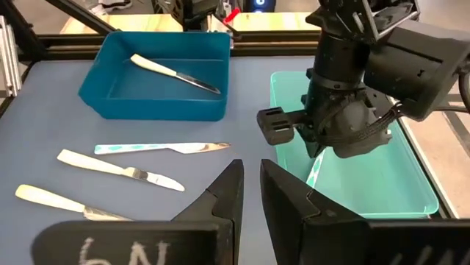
Prompt: please estimate depth for the teal bin at pixel column 376, row 182
Tell me briefly.
Response: That's 37.3 cm.

Prompt: vertical distance from gripper axis to the teal bin at pixel column 376, row 182 (gripper frame)? Tell me briefly.
Response: About 15.1 cm down.

Prompt: What side-to-side motion aligns the claw with the silvery knife at pixel column 186, row 148? Tell me briefly.
Response: Probably 9.2 cm to the left.

Prompt: How far does the hand have to reach forward to get level with the silvery knife at pixel column 186, row 148? Tell me briefly.
Response: About 28.0 cm, forward only.

Prompt: Exercise: find the lateral displacement from the fingertips to the teal bin at pixel column 376, row 182. Tell me briefly.
Response: Just about 21.4 cm to the right.

